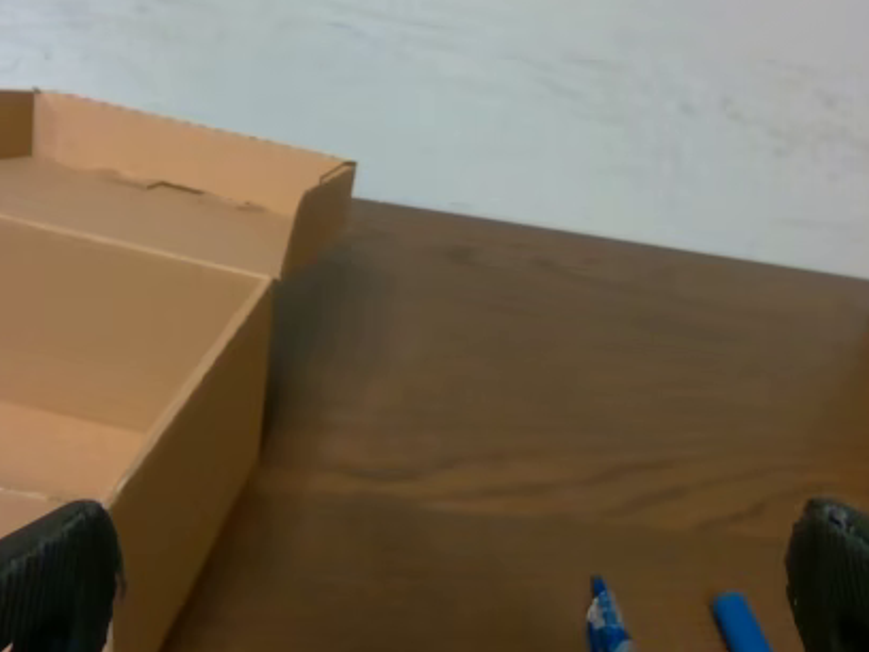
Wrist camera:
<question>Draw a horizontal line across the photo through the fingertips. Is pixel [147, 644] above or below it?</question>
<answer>below</answer>
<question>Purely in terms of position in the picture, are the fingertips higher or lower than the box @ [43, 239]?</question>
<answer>lower</answer>
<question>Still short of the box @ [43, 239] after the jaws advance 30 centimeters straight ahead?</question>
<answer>no</answer>
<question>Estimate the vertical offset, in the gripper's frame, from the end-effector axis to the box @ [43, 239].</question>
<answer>2.4 centimeters down</answer>
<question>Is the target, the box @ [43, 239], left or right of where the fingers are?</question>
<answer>left</answer>
